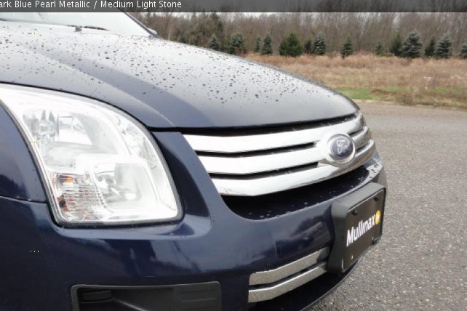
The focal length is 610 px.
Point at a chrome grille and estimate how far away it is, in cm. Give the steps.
Position in the image: (277, 157)
Opposite edges: (204, 167), (373, 145)
Size in pixels = sqrt((373 - 204)^2 + (167 - 145)^2) = 170 px
Physical size ≈ 42.4 cm
Distance = focal length * physical size / size in pixels = 610 * 42.4 / 170 = 152.1 cm
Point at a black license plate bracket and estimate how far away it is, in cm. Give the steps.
Position in the image: (356, 225)
Opposite edges: (335, 272), (374, 182)
Size in pixels = sqrt((374 - 335)^2 + (272 - 182)^2) = 98 px
Physical size ≈ 26.4 cm
Distance = focal length * physical size / size in pixels = 610 * 26.4 / 98 = 164.3 cm
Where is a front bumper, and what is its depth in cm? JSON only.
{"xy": [46, 260], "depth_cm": 132.7}
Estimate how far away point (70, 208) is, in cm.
133.8
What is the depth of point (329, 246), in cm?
157.6
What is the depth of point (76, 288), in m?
1.345
